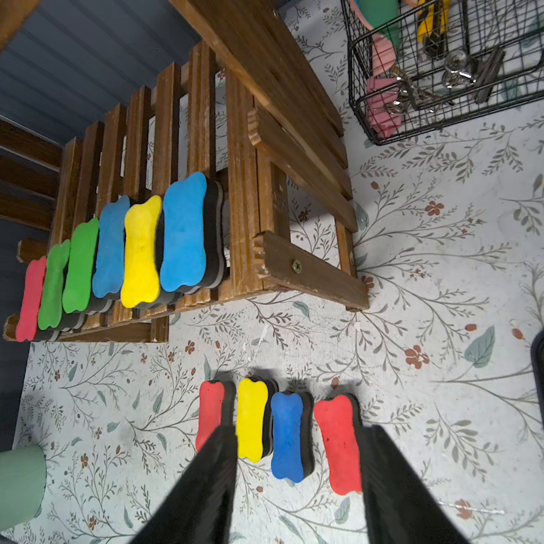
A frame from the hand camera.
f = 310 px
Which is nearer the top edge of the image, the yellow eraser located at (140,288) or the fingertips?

the yellow eraser located at (140,288)

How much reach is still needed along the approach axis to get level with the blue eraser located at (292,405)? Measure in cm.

14.5 centimeters

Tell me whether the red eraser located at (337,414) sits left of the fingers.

no

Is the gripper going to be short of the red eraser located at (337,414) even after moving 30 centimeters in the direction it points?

no

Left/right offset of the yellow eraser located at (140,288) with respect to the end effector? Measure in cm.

10.8 centimeters left

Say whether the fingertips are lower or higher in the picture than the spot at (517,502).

higher

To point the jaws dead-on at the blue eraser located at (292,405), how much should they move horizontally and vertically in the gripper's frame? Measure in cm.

1.0 centimeters left, 15.5 centimeters down

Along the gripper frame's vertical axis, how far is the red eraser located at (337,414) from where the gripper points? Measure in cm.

14.4 centimeters down

